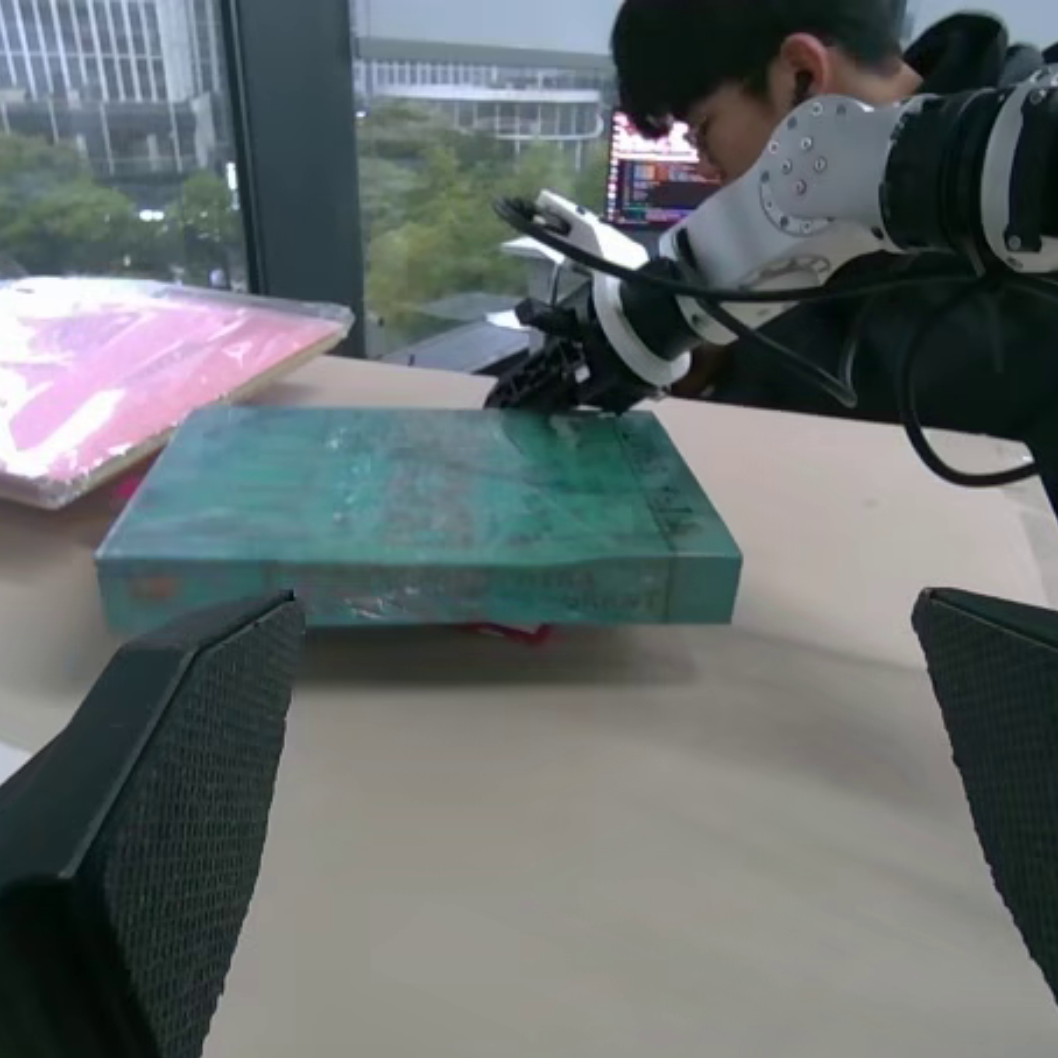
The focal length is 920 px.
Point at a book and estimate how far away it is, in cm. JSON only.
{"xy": [429, 499], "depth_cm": 39.2}
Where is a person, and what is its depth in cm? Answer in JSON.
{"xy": [751, 68], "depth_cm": 67.3}
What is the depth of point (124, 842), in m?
0.061
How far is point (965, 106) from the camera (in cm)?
31.6
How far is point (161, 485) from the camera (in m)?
0.392
